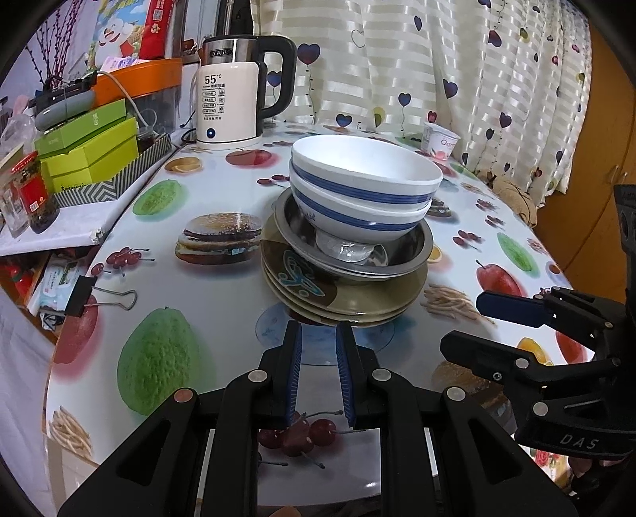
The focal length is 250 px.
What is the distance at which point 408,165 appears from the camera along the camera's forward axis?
0.186 meters

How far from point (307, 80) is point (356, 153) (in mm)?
517

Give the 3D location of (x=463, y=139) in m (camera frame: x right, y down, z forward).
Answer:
(0.455, -0.393, 0.577)

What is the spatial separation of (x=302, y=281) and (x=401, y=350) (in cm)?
9.6

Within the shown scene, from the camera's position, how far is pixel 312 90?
543mm

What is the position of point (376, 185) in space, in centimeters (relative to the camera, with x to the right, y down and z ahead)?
(3.3, -4.4, 12.5)

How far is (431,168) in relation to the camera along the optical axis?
0.544 feet

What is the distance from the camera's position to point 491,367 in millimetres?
87

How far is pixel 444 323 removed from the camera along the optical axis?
20.1cm

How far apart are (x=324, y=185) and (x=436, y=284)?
16.9 cm

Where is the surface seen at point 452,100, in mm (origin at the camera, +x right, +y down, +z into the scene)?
(410, -502, 522)

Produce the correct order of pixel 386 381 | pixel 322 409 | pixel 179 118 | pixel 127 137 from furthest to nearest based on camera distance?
pixel 179 118, pixel 127 137, pixel 322 409, pixel 386 381

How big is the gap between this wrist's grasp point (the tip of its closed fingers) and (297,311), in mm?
48

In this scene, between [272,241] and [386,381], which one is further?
[272,241]

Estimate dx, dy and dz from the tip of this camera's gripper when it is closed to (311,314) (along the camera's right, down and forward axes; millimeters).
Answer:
(-3, 0, 44)

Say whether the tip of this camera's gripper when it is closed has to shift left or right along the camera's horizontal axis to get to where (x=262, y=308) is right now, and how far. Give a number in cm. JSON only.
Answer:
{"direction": "left", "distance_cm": 4.3}

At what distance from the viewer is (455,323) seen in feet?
0.664

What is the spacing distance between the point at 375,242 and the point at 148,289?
0.199 metres

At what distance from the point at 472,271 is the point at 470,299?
0.174 ft

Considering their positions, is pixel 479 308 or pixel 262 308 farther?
pixel 262 308

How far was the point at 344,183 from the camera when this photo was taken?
0.129 meters

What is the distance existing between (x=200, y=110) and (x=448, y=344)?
51.1cm

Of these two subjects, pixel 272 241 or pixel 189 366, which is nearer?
pixel 189 366

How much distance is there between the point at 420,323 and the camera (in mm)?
200

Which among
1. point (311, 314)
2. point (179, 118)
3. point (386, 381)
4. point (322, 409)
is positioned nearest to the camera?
point (386, 381)

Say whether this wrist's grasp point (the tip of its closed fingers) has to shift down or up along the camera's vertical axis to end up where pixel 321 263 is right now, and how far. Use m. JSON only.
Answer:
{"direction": "up", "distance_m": 0.037}

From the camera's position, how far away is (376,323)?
174mm
